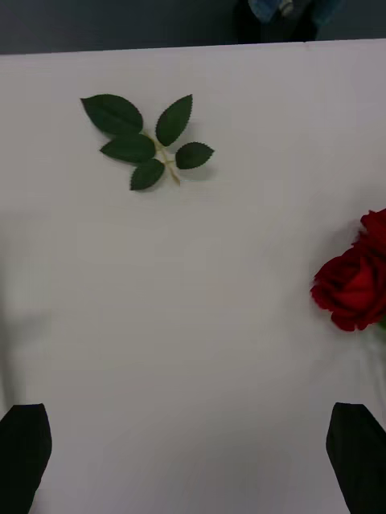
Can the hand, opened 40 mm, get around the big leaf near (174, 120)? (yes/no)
yes
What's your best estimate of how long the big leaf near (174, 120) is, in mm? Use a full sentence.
Measured end to end, the big leaf near (174, 120) is approximately 60 mm.
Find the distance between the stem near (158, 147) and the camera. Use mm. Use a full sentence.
The camera depth at the stem near (158, 147) is 359 mm.
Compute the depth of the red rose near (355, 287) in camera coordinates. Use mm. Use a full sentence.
In camera coordinates, the red rose near (355, 287) has a depth of 314 mm.
